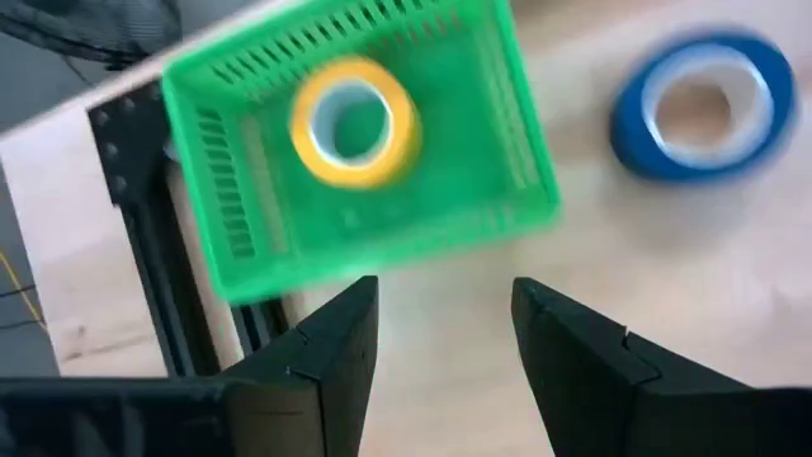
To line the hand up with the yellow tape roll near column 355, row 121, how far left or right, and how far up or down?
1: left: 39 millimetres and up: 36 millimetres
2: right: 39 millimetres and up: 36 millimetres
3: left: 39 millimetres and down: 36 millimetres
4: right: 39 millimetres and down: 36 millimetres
1: left: 39 millimetres and up: 36 millimetres
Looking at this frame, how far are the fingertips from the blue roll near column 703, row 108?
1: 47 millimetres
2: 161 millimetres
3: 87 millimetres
2: 161 millimetres
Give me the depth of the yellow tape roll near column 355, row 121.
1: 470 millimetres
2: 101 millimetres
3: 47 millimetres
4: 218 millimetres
4: 218 millimetres
